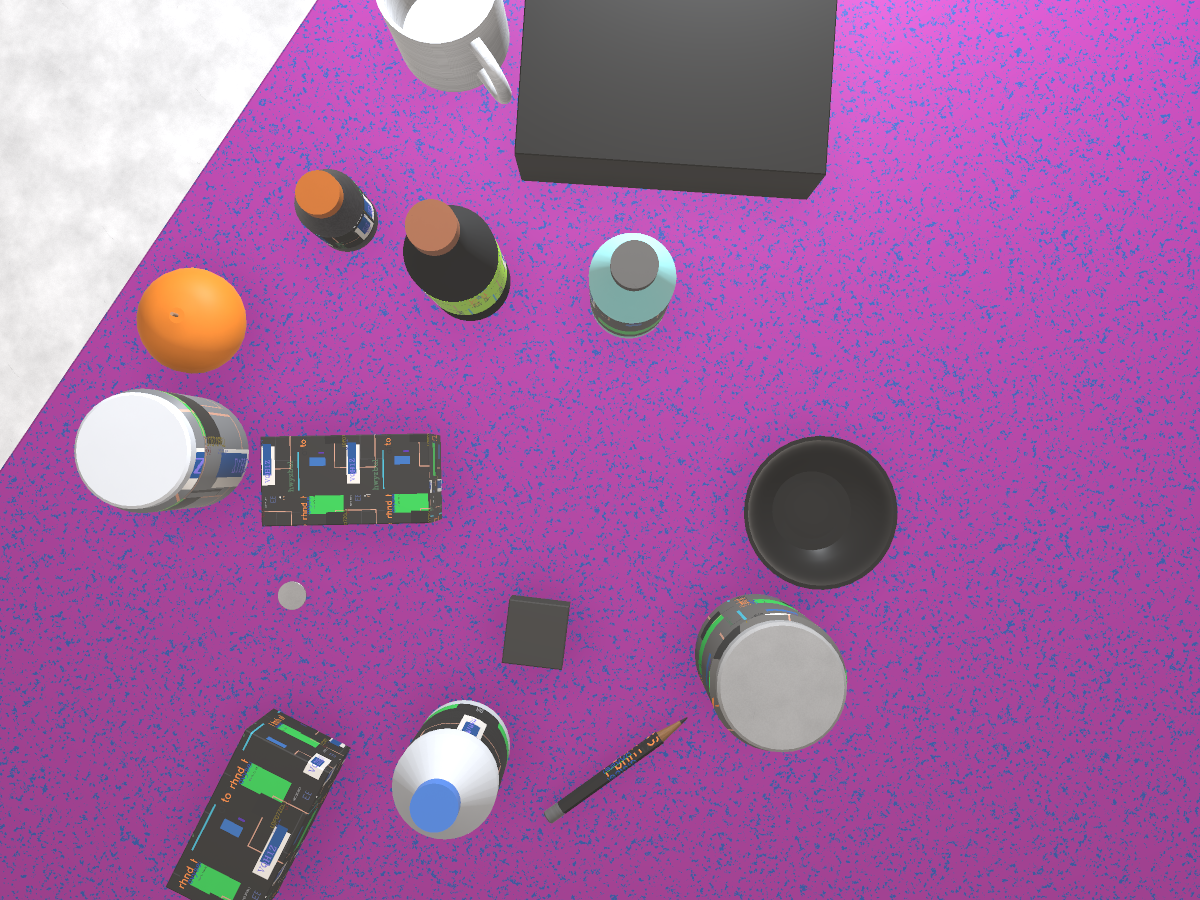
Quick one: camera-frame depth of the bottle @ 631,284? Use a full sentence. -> The z-distance from the camera to the bottle @ 631,284 is 80.9 cm.
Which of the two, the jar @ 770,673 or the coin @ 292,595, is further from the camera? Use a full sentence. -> Between the jar @ 770,673 and the coin @ 292,595, the more distant from the lens is the coin.
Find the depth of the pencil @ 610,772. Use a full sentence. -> In camera coordinates, the pencil @ 610,772 has a depth of 97.3 cm.
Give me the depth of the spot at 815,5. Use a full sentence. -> The range from the camera to the spot at 815,5 is 90.2 cm.
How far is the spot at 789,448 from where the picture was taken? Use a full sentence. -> The range from the camera to the spot at 789,448 is 94.9 cm.
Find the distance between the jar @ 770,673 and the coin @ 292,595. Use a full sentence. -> A straight line from the jar @ 770,673 to the coin @ 292,595 would be 37.1 cm long.
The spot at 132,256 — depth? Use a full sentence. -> Looking through the camera, the spot at 132,256 is about 168.8 cm away.
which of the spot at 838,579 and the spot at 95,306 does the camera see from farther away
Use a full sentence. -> Between the spot at 838,579 and the spot at 95,306, the object deeper in the scene is the spot at 95,306.
